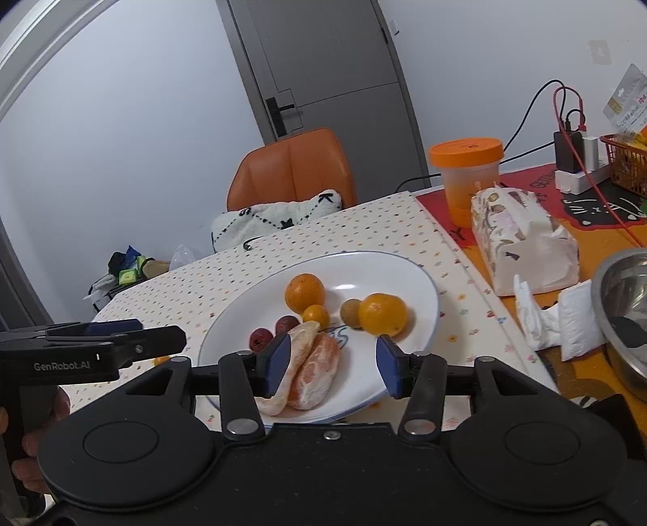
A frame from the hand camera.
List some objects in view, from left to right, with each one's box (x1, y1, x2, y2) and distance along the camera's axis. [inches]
- white plate: [199, 251, 439, 425], 8.2 in
- orange leather chair: [227, 128, 357, 211], 38.0 in
- red grape: [249, 328, 273, 353], 10.1 in
- red grape: [275, 315, 300, 334], 10.3 in
- orange fruit: [285, 274, 325, 314], 11.1 in
- orange fruit: [302, 305, 330, 331], 10.5 in
- orange fruit: [359, 293, 408, 337], 8.8 in
- plastic container orange lid: [429, 138, 504, 168], 12.4 in
- plastic tissue pack: [472, 187, 579, 296], 8.7 in
- crumpled white tissue: [514, 275, 605, 361], 6.3 in

